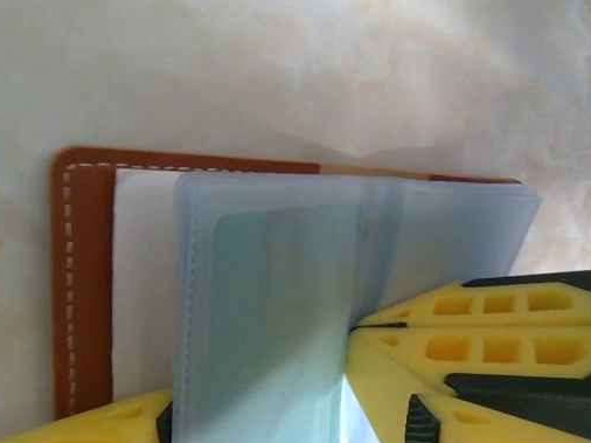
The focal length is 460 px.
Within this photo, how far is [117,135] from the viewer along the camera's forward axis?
3.39 inches

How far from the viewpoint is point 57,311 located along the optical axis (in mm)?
84

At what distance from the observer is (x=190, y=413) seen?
8.7 centimetres

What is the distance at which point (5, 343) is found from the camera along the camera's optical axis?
0.080 m

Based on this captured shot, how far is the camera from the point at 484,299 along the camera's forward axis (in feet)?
0.407

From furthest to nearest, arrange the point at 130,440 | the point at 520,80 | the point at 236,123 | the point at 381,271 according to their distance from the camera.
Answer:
the point at 520,80 → the point at 381,271 → the point at 236,123 → the point at 130,440

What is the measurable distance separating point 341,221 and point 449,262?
0.050 meters

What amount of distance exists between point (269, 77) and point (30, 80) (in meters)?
0.048

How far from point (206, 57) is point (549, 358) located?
0.099m

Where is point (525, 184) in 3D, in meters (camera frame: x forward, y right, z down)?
(0.184, 0.092, -0.015)

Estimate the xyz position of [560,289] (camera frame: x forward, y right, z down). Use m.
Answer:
(0.119, 0.070, 0.018)

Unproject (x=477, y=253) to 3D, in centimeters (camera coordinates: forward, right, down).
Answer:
(15.0, 6.0, 1.0)

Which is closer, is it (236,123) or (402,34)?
(236,123)

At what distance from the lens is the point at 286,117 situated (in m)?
0.109

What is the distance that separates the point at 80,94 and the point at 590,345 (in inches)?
4.45

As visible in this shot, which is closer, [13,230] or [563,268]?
[13,230]

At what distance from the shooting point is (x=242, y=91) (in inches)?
3.96

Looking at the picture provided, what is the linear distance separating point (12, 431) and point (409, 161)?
0.118 metres

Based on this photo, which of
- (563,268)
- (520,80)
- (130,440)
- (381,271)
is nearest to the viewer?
(130,440)

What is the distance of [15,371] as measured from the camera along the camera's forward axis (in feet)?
0.268

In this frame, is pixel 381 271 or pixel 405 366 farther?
pixel 381 271

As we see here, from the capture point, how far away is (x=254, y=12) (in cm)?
9.9

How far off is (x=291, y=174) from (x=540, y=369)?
0.219ft
